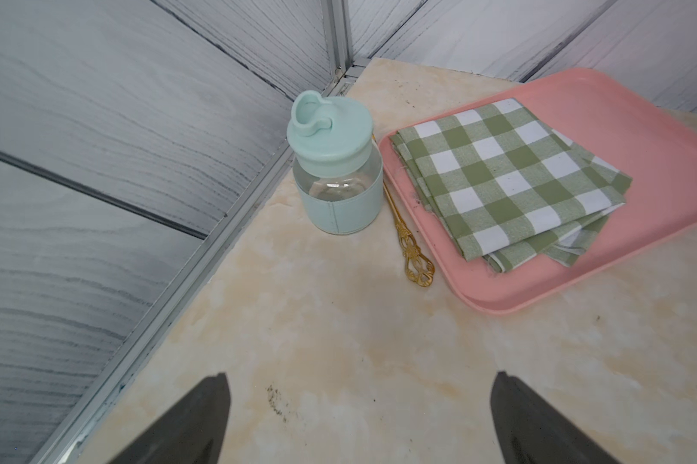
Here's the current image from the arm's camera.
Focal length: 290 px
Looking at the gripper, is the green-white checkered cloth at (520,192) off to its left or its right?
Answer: For the green-white checkered cloth at (520,192), it's right.
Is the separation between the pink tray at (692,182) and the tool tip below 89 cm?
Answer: Yes.
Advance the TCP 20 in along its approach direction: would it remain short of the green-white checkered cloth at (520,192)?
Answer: No.
